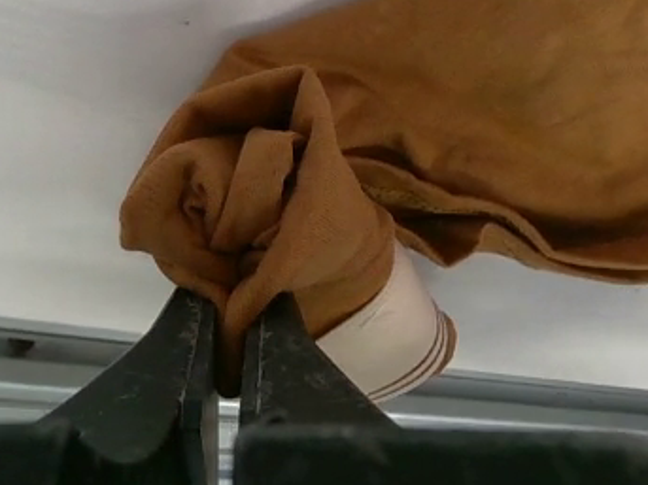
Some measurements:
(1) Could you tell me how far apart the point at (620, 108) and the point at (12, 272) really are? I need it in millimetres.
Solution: approx 154 millimetres
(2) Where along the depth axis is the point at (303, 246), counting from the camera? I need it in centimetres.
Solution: 12.4 centimetres from the camera.
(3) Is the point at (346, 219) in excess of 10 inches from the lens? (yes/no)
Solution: No.
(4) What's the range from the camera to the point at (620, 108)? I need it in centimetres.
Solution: Around 16.2 centimetres.
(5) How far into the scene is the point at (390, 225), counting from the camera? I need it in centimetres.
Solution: The camera is 15.0 centimetres from the point at (390, 225).
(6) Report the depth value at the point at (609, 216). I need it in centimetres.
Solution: Estimated at 18.4 centimetres.
